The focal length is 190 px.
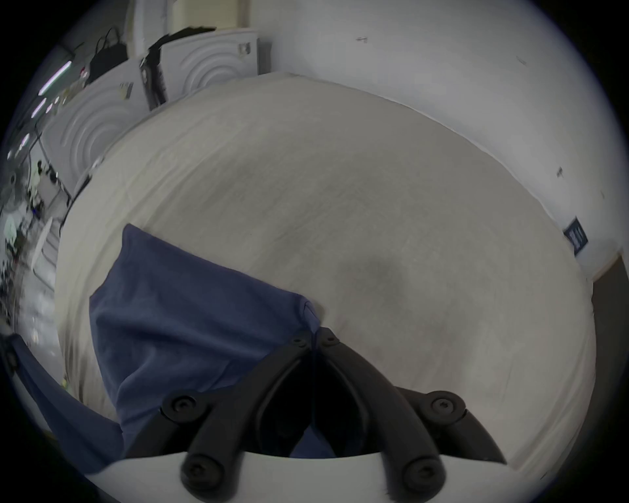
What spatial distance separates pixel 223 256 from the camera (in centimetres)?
13.5

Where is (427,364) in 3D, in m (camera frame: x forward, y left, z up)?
(0.100, -0.079, -0.080)

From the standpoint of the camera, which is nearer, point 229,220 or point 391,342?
point 391,342

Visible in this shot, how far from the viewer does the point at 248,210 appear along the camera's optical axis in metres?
0.159

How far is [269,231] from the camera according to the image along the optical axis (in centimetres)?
14.8

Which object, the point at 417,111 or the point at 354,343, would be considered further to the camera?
the point at 417,111

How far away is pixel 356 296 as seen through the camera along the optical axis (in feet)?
0.410

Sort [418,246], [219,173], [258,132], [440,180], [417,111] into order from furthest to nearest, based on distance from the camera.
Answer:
[417,111] → [258,132] → [440,180] → [219,173] → [418,246]

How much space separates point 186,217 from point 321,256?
0.137 meters

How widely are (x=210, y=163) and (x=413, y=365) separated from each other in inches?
11.59

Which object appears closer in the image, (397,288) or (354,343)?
(354,343)

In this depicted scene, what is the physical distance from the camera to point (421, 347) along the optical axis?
106 millimetres

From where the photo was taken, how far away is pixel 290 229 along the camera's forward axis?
0.150 metres

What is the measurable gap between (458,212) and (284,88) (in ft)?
2.001

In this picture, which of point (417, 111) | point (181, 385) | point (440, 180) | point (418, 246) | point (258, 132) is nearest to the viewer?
point (181, 385)

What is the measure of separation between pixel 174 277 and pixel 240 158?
6.34 inches

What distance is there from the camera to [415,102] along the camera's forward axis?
0.527 meters

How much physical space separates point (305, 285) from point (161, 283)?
0.376 ft

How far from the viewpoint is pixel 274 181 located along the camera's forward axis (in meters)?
0.180

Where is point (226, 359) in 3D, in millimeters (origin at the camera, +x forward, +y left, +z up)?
(98, 57, -69)

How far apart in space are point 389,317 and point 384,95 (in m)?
0.898

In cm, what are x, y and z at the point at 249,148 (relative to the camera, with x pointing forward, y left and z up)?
(21.6, 8.7, 13.9)

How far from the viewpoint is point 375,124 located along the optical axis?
29.9 cm
